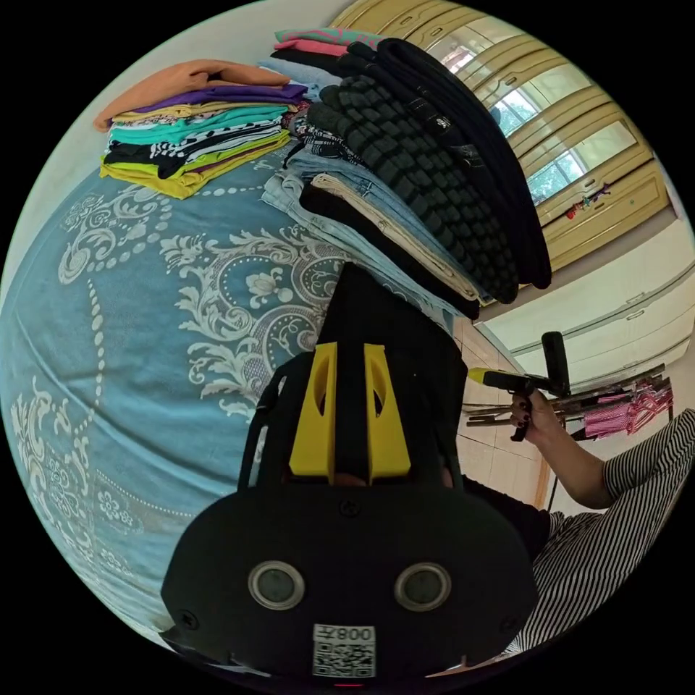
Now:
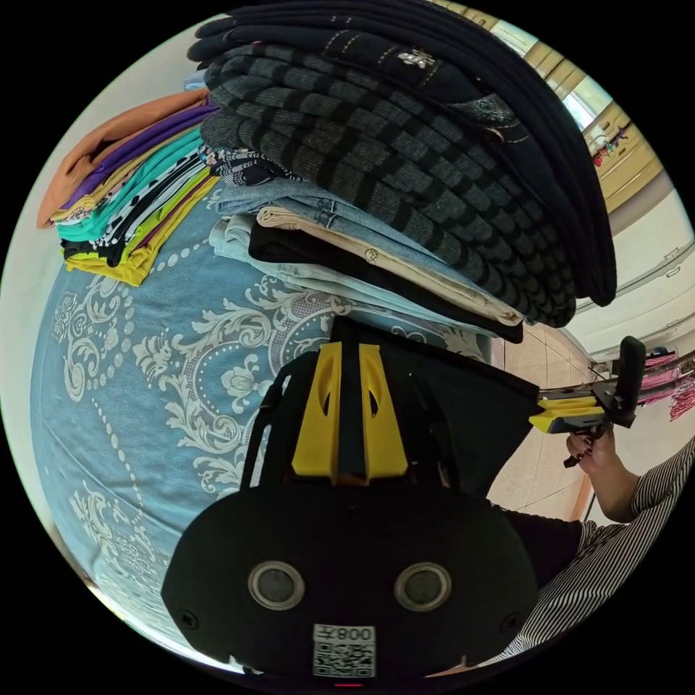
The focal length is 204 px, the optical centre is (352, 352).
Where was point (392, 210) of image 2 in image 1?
[408, 191]
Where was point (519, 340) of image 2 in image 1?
[475, 316]
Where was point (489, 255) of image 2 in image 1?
[457, 232]
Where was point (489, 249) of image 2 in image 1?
[457, 227]
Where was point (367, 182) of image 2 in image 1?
[399, 173]
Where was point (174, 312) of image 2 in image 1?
[213, 224]
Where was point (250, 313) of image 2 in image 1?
[282, 243]
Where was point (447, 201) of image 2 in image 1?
[437, 193]
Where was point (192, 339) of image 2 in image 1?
[227, 246]
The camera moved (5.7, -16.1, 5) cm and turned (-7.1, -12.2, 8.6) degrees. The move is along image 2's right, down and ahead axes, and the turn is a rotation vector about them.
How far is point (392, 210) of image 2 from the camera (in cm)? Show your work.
In image 1: (408, 191)
Lens distortion: too large to triangulate
Estimated depth ≈ 13.6 cm
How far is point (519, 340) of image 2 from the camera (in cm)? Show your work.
In image 1: (475, 316)
Lens distortion: too large to triangulate
Estimated depth ≈ 29.1 cm
